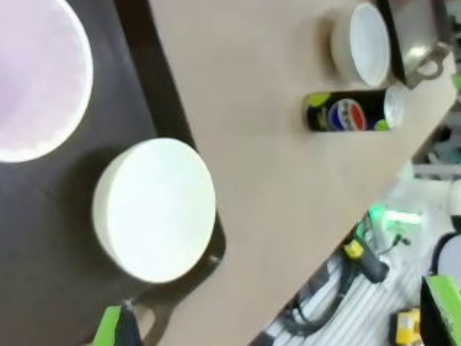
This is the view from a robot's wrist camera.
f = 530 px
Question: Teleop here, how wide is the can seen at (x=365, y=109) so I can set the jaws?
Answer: It measures about 0.046 metres.

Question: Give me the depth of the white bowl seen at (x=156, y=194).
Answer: Somewhere near 0.395 metres.

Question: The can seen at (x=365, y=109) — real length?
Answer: 0.119 metres.

